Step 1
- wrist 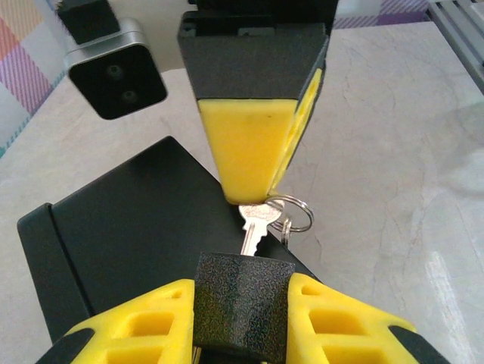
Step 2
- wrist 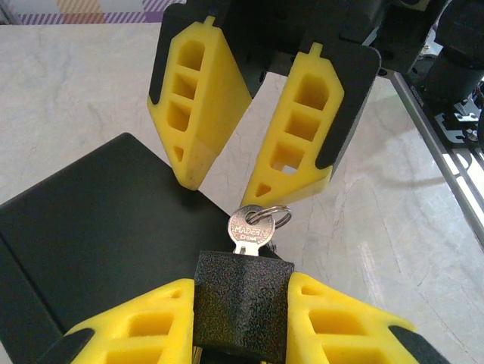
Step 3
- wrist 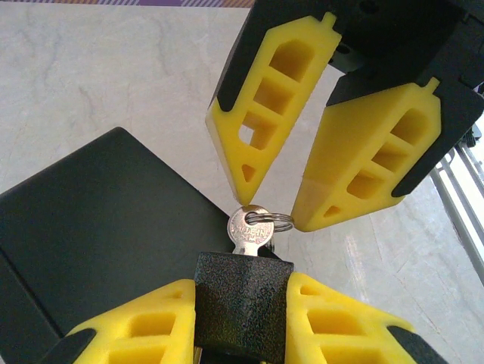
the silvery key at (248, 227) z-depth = 10.2cm.
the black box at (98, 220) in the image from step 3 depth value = 12.0cm.
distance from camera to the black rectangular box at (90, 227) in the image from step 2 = 11.7cm.
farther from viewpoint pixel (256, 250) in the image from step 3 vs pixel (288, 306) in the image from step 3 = Pixel (256, 250) in the image from step 3.
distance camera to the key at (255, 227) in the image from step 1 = 10.4cm.
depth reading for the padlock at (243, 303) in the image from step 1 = 8.4cm.
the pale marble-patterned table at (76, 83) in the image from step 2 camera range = 46.0cm.
